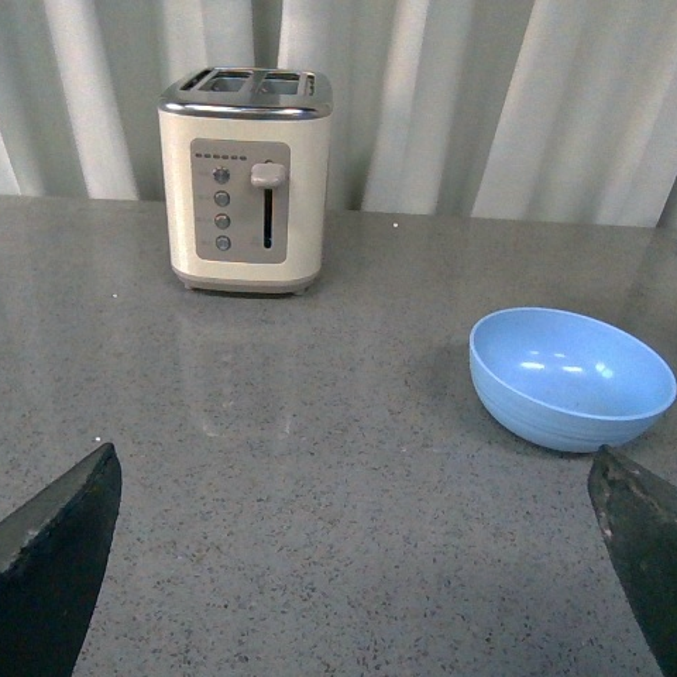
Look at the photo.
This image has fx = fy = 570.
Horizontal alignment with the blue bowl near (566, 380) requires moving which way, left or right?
right
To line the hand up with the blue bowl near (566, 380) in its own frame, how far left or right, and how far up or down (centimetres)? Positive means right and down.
[19.6, 16.6]
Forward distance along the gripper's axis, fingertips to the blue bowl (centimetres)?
27.9
